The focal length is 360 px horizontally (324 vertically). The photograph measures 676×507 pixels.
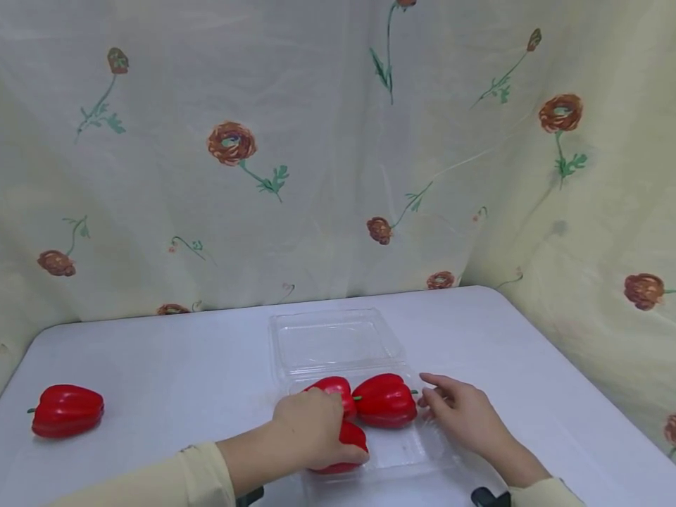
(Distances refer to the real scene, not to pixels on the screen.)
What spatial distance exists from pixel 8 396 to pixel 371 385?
58.6 centimetres

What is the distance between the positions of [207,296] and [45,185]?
1.191 ft

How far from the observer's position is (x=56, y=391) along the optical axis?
0.48 metres

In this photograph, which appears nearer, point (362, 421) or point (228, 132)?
point (228, 132)

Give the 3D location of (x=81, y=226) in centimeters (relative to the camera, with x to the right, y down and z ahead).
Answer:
(-42.2, -5.0, 54.0)

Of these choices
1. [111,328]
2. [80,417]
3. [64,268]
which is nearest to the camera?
[80,417]

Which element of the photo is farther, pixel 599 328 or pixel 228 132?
pixel 599 328

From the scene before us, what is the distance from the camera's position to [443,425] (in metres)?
0.50

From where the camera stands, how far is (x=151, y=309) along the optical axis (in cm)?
70.0

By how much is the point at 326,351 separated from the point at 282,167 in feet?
1.24

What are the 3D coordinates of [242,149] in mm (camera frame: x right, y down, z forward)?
(-146, -176, 530)

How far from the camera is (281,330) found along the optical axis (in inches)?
27.23

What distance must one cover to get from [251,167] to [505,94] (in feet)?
1.39

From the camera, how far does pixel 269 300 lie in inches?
30.12

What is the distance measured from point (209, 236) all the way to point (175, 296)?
0.591 ft

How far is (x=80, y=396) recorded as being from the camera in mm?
494

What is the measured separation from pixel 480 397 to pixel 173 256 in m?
0.54

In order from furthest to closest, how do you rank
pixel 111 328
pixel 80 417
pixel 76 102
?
pixel 111 328 → pixel 80 417 → pixel 76 102

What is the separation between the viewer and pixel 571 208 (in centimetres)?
71.2

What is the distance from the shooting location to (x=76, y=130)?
0.43m

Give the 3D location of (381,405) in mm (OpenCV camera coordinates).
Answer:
(63, 249, 547)

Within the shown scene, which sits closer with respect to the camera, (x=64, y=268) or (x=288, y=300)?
(x=64, y=268)

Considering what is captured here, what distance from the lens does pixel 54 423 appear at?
467 millimetres
